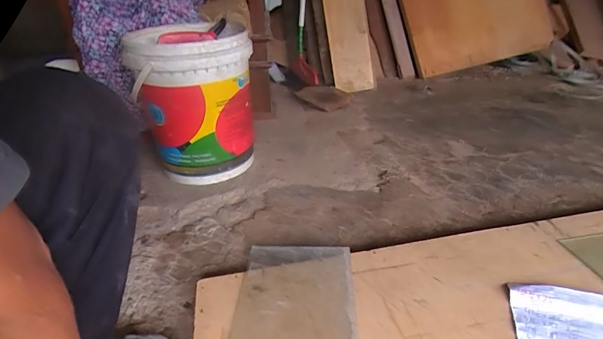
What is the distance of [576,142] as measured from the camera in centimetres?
110.1

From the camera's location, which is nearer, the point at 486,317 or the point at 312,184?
the point at 486,317

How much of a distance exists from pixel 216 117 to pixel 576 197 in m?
0.877

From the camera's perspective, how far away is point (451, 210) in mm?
834

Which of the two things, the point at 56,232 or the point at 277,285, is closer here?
the point at 56,232

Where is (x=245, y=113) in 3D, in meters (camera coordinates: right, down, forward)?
(-0.150, -0.148, 0.960)

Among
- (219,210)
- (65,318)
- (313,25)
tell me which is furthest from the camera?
(313,25)

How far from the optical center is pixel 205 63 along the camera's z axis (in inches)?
31.56

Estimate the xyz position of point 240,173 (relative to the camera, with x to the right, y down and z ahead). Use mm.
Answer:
(-169, 12, 1006)

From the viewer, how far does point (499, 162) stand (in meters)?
1.026

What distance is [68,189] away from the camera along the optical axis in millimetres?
302

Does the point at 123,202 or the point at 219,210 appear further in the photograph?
the point at 219,210

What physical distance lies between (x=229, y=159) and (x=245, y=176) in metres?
0.080

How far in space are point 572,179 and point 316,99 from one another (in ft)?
2.845

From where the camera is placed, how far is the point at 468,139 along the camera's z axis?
43.40 inches

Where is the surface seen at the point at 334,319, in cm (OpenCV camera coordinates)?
(5.0, 22.6, 54.5)

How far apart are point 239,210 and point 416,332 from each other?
496mm

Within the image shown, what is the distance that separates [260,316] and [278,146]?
2.238 ft

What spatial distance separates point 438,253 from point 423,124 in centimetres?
66.8

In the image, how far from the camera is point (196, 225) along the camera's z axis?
0.838 m

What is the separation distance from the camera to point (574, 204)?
841 millimetres

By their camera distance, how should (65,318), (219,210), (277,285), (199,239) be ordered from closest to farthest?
(65,318)
(277,285)
(199,239)
(219,210)

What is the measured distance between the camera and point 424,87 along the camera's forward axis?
60.61 inches
